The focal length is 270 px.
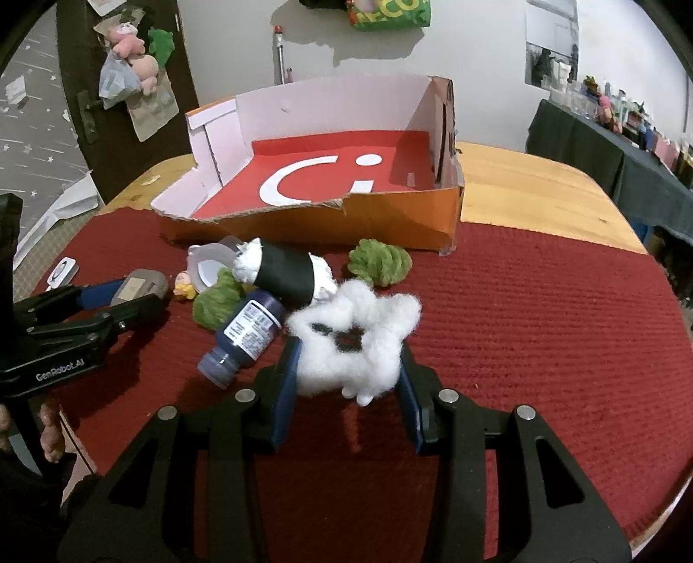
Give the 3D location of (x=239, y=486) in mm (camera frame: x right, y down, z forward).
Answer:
(-23, 46, 42)

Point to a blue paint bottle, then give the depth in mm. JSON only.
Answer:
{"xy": [247, 332], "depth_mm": 130}

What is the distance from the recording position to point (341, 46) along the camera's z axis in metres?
0.88

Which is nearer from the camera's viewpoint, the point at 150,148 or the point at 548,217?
the point at 548,217

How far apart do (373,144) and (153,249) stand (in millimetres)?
301

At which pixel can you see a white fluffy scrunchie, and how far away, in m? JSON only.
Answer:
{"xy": [354, 342], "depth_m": 0.123}

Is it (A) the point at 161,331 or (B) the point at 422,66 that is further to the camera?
(B) the point at 422,66

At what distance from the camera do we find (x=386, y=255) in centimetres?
15.8

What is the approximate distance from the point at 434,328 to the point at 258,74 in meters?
1.48

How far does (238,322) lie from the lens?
13.1cm

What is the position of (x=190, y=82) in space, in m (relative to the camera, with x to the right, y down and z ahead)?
(-0.907, -1.141, 1.056)

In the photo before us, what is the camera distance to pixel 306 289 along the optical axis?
0.493 feet

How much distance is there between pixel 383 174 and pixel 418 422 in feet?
0.87

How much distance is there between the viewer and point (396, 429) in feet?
0.36

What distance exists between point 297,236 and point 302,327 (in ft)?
0.28

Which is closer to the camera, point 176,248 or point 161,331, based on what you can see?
point 161,331

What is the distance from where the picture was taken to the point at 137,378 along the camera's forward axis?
135mm

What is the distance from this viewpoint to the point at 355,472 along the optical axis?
0.10 metres

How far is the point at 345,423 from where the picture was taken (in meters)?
0.12
